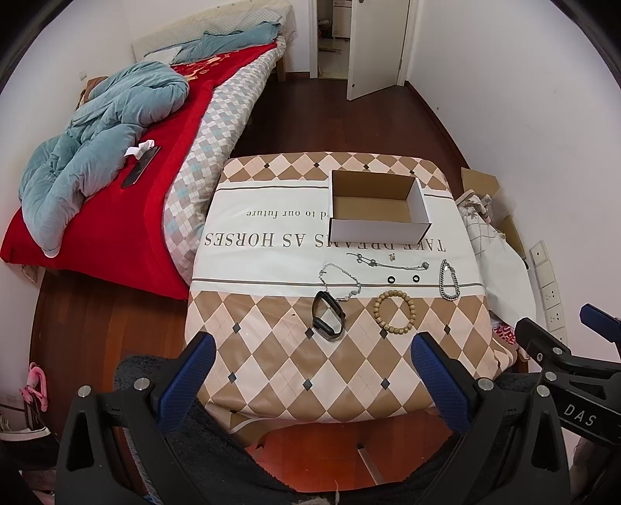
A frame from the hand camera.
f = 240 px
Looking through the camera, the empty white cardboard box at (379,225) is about 39.2 cm away.
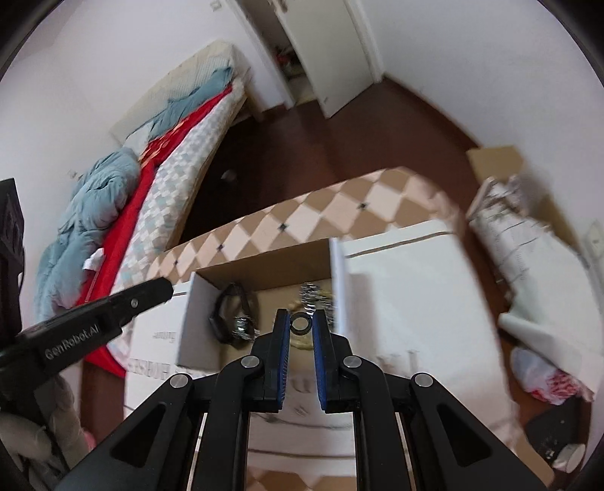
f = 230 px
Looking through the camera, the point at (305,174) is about 117.2 cm away.
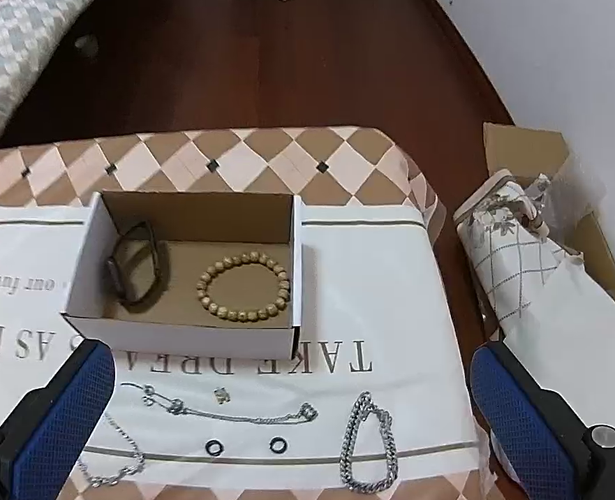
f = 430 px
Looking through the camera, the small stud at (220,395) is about 33.1 cm away.
